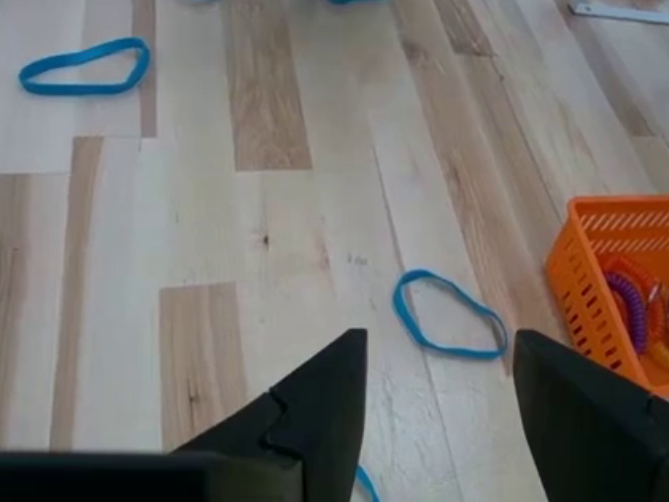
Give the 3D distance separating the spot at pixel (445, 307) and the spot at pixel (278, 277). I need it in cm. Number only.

9.6

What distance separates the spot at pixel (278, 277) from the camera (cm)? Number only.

28.8

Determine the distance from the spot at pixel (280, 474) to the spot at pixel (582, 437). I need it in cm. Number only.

4.4

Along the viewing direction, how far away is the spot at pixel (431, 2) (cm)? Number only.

44.2

